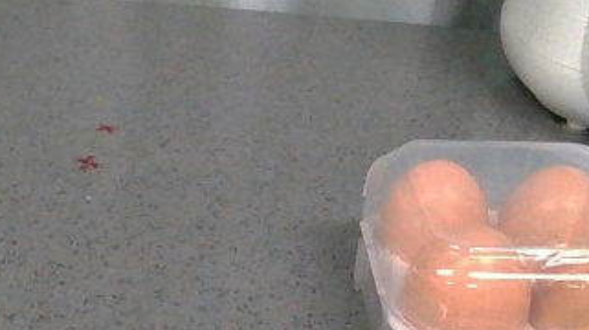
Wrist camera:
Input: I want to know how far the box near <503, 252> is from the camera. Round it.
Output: 0.23 m, roughly.
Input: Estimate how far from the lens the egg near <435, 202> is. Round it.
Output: About 0.26 m.
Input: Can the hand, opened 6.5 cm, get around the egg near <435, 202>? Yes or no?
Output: yes
